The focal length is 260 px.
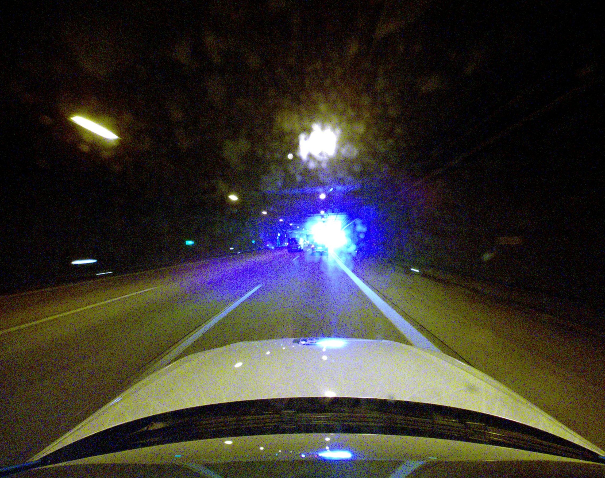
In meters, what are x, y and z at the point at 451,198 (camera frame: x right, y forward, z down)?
(5.69, 9.72, -1.53)

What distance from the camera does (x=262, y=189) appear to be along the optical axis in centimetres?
1761

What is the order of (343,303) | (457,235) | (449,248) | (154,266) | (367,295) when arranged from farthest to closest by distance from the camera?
(154,266) → (449,248) → (457,235) → (367,295) → (343,303)

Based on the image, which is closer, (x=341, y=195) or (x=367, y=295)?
(x=367, y=295)

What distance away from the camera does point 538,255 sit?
5939mm

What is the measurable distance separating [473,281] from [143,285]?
37.0ft

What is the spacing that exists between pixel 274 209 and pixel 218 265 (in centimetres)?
1682

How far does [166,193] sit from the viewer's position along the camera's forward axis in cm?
1717

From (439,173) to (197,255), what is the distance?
20.4 metres

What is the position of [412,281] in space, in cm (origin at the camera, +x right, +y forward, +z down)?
(398, 926, 151)

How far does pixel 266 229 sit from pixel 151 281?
4145cm

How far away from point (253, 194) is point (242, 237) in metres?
16.5

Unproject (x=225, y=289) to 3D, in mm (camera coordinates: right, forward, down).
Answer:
(-2418, 8280, 1574)

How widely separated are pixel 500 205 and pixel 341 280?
548 cm

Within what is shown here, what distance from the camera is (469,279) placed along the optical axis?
8.32 m

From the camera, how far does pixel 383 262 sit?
55.0 feet

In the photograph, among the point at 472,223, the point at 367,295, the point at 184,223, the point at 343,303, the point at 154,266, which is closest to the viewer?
the point at 343,303

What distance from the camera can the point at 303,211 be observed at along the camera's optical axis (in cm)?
3361

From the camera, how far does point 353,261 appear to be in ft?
59.5

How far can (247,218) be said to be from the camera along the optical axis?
36203 millimetres

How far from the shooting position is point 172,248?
64.6 ft

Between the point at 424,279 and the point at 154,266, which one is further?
the point at 154,266

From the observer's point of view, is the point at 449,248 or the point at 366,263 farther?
the point at 366,263
